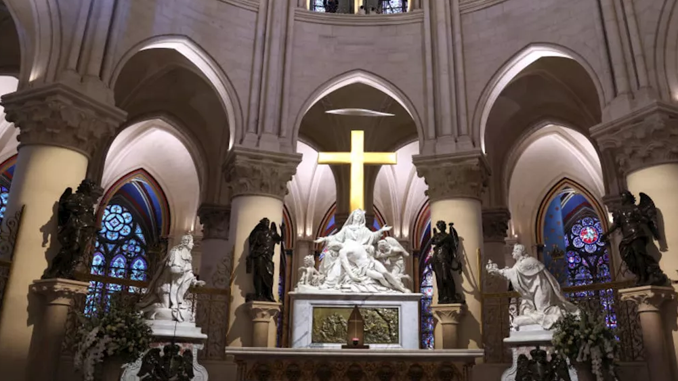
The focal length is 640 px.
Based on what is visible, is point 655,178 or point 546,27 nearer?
point 655,178

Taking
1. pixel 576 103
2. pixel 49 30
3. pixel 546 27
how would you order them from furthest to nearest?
1. pixel 576 103
2. pixel 546 27
3. pixel 49 30

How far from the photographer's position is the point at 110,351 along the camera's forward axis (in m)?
8.59

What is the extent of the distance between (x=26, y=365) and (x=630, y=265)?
9293 mm

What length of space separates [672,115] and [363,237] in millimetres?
5628

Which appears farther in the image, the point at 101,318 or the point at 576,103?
the point at 576,103

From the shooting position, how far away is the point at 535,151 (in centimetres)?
2224

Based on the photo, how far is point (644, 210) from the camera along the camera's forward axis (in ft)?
33.3

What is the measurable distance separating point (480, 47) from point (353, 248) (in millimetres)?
6067

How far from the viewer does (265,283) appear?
12.5 meters

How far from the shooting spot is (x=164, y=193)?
23.1 m

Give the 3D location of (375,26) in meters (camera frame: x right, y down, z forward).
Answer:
(0.88, -3.95, 15.32)

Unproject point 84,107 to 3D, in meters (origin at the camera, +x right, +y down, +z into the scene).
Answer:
(-4.26, -1.40, 10.83)

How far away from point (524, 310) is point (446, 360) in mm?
1799

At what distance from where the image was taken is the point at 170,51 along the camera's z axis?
1524 centimetres

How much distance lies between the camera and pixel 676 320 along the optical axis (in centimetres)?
975

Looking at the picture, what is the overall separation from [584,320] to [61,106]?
8.67 metres

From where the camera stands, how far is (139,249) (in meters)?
23.8

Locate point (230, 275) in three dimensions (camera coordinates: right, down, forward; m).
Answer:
(-2.15, 1.69, 12.88)

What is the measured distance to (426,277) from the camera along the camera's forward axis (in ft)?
76.1

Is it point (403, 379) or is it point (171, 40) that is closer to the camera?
point (403, 379)

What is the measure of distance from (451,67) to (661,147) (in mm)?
5199

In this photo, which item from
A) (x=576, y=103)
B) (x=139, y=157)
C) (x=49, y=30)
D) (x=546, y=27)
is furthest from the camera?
(x=139, y=157)
